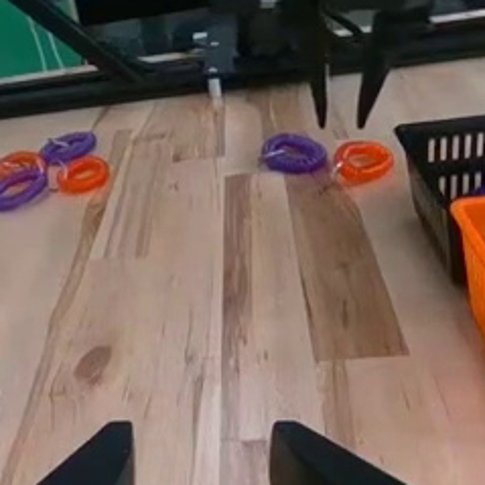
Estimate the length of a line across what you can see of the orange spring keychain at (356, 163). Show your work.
Physical size ≈ 3.9 cm
Opposite edges: (335, 163), (392, 163)
Apparent size = 392 − 335 = 57 px
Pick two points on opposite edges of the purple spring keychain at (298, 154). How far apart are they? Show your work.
Physical size ≈ 4.7 cm
Opposite edges: (262, 154), (325, 154)
Apparent size = 325 − 262 = 63 px
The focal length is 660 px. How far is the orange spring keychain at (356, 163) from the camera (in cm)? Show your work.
Depth = focal length × physical size ÷ apparent size = 660 × 3.9 ÷ 57 = 45.2 cm
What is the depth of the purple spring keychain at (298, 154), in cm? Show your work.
Depth = focal length × physical size ÷ apparent size = 660 × 4.7 ÷ 63 = 49.2 cm
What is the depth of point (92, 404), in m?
0.314
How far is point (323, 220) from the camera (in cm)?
42.2
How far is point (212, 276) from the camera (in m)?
0.387
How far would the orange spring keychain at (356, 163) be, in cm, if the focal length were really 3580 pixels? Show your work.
Depth = focal length × physical size ÷ apparent size = 3580 × 3.9 ÷ 57 = 244.9 cm
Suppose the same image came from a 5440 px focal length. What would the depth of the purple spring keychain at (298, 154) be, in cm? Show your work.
Depth = focal length × physical size ÷ apparent size = 5440 × 4.7 ÷ 63 = 405.8 cm
